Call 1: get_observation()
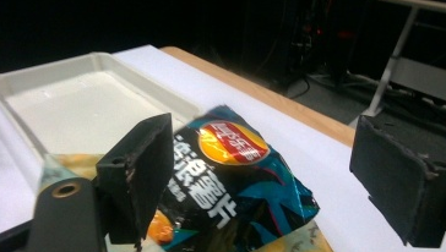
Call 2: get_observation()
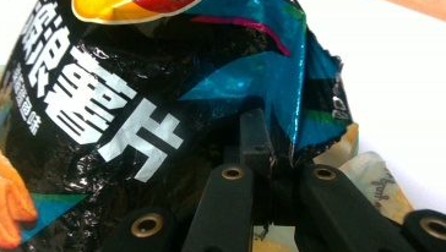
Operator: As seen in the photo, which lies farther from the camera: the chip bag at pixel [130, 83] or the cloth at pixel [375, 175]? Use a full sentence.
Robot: From the camera's viewpoint, the farther of the chip bag at pixel [130, 83] and the cloth at pixel [375, 175] is the cloth.
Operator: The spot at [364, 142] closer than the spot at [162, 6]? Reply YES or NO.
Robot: NO
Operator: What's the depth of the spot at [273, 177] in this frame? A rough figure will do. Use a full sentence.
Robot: The distance between the lens and the spot at [273, 177] is 8 cm.
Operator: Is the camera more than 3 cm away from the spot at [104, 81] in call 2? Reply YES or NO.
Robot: YES
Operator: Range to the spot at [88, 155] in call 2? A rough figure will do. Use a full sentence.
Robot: The spot at [88, 155] in call 2 lies at roughly 8 cm from the camera.
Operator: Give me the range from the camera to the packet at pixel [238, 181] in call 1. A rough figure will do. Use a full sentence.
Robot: The packet at pixel [238, 181] in call 1 has a depth from the camera of 21 cm.
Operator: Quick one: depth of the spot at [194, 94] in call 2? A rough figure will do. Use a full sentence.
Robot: The picture puts the spot at [194, 94] in call 2 at a depth of 9 cm.
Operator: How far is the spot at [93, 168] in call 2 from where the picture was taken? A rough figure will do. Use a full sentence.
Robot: The spot at [93, 168] in call 2 appears at a camera distance of 8 cm.
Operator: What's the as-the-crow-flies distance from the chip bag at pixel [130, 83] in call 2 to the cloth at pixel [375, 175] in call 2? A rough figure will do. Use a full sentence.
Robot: Between the chip bag at pixel [130, 83] in call 2 and the cloth at pixel [375, 175] in call 2, the distance is 11 cm.
